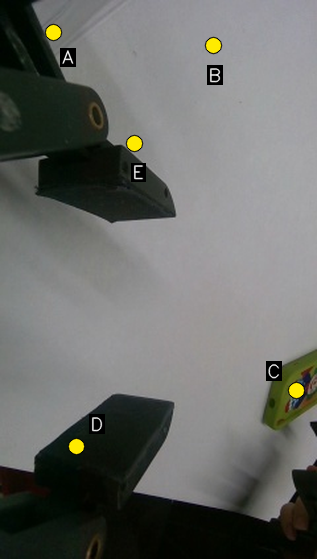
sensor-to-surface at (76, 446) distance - 79 mm.
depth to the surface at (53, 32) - 101 mm.
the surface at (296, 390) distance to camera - 305 mm.
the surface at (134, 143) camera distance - 134 mm.
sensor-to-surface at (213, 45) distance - 140 mm.
